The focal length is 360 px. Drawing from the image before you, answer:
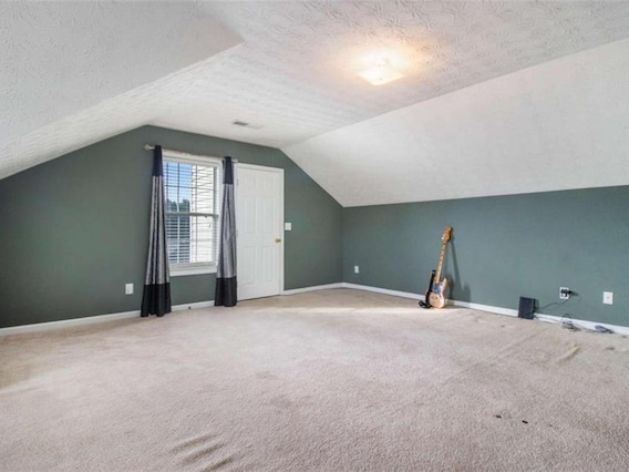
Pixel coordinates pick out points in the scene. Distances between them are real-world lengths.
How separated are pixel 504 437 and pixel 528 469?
249 mm

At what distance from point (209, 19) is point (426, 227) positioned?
13.9ft

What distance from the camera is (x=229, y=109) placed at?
3915mm

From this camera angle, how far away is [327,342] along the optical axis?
3408 millimetres

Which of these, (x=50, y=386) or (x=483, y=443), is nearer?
(x=483, y=443)

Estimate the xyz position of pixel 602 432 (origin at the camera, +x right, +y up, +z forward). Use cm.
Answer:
(152, -104, 192)

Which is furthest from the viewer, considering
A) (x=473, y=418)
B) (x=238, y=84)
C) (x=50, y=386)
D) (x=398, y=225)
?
(x=398, y=225)

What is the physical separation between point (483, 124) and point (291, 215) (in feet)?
10.5

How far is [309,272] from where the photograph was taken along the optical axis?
20.6ft

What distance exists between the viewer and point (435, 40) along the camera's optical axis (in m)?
2.52

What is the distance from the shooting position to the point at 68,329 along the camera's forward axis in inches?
148

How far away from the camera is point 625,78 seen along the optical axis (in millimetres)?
2839

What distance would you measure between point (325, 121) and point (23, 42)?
10.6 feet

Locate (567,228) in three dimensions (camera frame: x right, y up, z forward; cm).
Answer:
(290, 8, 417)

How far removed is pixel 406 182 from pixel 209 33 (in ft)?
12.1

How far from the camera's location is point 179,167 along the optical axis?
4.80 metres

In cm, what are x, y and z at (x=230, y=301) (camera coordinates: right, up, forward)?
(-115, -91, 497)

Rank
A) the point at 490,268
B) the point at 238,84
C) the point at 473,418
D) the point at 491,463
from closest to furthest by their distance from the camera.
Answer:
the point at 491,463 → the point at 473,418 → the point at 238,84 → the point at 490,268

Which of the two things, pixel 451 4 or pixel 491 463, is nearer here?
pixel 491 463

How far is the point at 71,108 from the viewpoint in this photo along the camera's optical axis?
2.08 metres

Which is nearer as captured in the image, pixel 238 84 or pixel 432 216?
pixel 238 84

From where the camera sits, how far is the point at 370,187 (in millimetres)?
5898

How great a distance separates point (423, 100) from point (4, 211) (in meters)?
4.36
